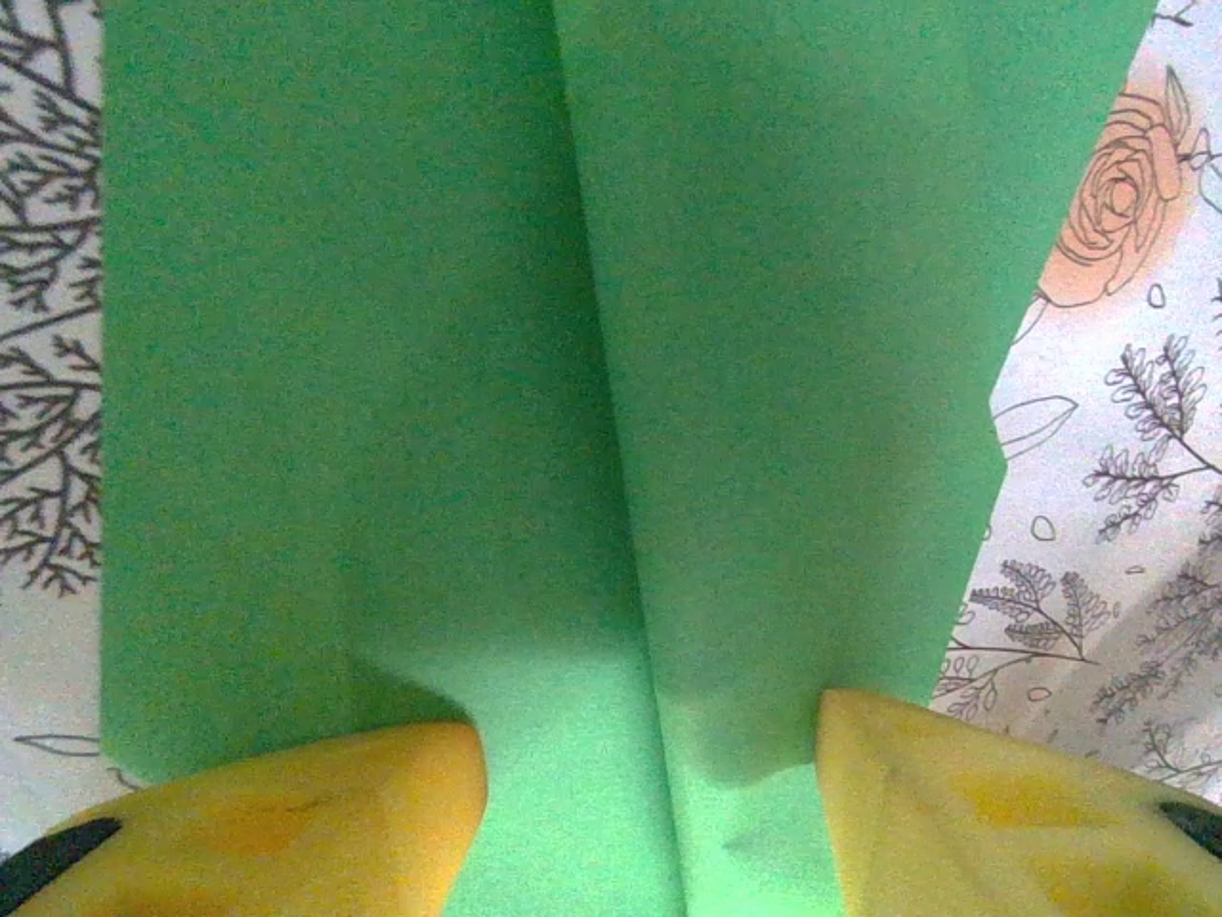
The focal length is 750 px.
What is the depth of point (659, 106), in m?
0.07
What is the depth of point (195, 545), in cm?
6.9
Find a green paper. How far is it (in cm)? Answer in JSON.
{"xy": [371, 287], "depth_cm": 6.6}
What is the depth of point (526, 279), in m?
0.07
